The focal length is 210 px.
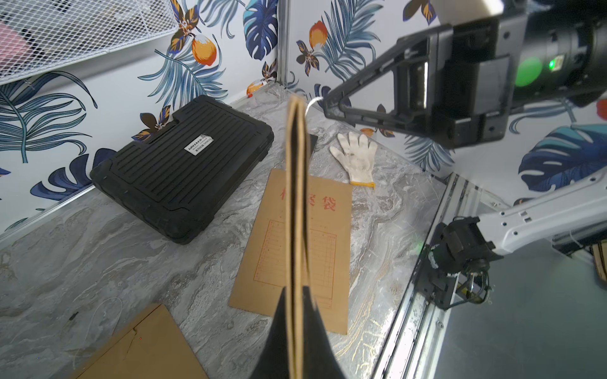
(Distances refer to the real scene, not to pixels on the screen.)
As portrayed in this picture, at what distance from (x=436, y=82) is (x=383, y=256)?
441 millimetres

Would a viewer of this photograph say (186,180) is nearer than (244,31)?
Yes

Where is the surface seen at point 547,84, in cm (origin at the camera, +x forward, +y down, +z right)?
(14.0, -5.8, 16.5)

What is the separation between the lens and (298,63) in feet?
2.75

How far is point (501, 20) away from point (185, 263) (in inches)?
21.53

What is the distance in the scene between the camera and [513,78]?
12.9 cm

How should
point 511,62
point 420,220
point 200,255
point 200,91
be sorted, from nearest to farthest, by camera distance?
point 511,62 < point 200,255 < point 420,220 < point 200,91

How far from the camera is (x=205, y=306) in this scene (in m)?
0.41

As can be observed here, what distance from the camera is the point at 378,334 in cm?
41.5

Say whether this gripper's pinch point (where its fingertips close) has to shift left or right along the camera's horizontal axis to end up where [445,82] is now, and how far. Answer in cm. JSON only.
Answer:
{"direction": "right", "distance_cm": 10.3}

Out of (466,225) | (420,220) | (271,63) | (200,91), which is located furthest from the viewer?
(271,63)

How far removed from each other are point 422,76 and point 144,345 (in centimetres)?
53.4

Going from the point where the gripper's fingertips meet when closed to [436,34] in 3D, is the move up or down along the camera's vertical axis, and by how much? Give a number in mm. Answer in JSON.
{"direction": "up", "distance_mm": 139}

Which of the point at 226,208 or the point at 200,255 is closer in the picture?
the point at 200,255

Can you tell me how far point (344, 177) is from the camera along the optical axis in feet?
2.07

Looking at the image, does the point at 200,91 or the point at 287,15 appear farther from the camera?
the point at 287,15

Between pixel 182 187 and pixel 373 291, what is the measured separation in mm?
469

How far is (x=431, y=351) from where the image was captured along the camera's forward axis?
1.335 feet

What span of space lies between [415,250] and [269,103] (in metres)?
0.65

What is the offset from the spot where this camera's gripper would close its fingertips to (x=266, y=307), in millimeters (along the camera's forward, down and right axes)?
(325, 186, -64)

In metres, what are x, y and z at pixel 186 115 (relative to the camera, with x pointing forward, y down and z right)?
(0.600, -0.169, -0.318)

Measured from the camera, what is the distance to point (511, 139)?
0.54m

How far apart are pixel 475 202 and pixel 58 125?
1.04 meters

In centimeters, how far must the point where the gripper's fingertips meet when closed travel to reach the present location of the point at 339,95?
14.3

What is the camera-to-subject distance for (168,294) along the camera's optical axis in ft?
1.36

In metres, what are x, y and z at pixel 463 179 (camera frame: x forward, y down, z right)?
(0.667, 0.001, 0.519)

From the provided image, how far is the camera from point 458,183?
2.150 ft
